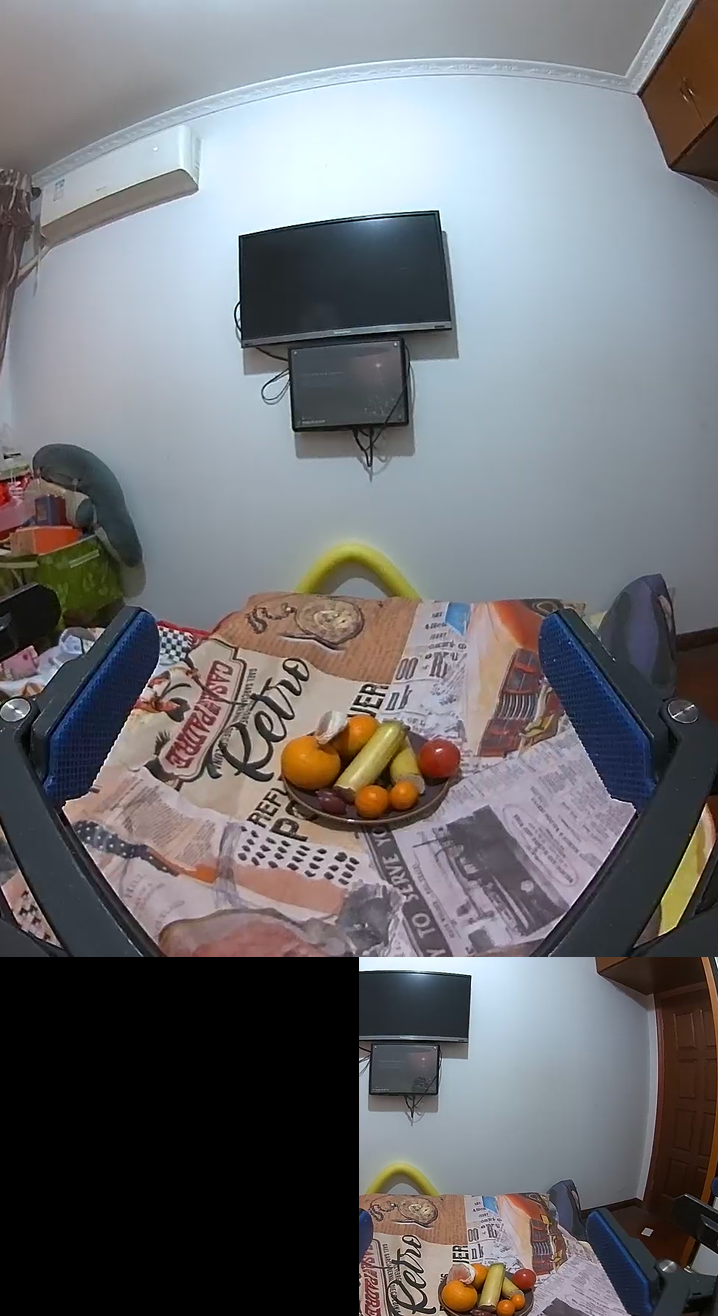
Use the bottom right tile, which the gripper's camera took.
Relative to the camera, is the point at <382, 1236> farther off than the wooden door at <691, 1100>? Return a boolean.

False

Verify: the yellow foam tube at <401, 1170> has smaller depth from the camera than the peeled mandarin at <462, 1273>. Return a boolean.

False

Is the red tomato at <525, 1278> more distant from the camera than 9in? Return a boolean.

True

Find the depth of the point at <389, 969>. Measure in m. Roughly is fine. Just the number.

1.13

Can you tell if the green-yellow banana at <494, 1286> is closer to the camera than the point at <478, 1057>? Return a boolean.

True

